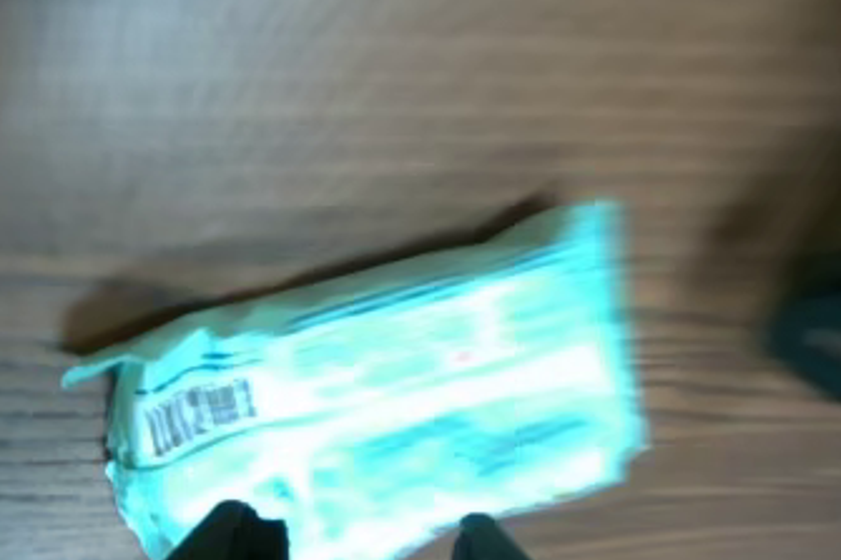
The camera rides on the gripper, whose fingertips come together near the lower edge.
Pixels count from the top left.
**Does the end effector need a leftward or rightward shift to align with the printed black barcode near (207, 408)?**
To center on the printed black barcode near (207, 408), the arm must translate left.

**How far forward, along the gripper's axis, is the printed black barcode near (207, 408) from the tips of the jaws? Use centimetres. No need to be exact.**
In the gripper's forward direction, the gap from the tips to the printed black barcode near (207, 408) measures 7 centimetres.

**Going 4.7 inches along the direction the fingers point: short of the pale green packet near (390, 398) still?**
nope

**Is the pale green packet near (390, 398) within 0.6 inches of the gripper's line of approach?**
nope

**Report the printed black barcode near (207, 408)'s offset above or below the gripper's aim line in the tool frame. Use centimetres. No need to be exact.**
In the tool frame, the vertical correction needed to align with the printed black barcode near (207, 408) is 3 centimetres down.

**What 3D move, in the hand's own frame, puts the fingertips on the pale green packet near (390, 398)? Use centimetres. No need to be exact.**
Measured from the fingertips in the gripper's own frame, the pale green packet near (390, 398) lies 1 centimetre right, 4 centimetres down and 8 centimetres forward.

